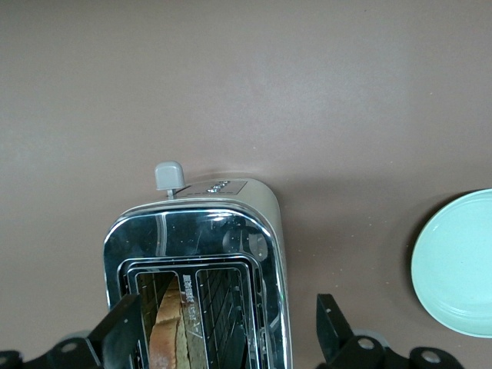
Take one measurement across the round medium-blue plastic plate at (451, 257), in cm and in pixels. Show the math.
Real span ≈ 16.9 cm
Opposite edges: (451, 202), (451, 328)
Span in pixels = 328 − 202 = 126 px
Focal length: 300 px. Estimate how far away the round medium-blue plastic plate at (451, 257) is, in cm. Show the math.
Distance = focal length × real span / span in pixels = 300 × 16.9 / 126 = 40.2 cm
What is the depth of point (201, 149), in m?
0.409
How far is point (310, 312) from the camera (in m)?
0.429
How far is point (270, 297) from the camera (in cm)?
24.0
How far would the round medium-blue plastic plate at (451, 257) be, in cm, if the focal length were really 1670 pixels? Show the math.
Distance = focal length × real span / span in pixels = 1670 × 16.9 / 126 = 224.0 cm
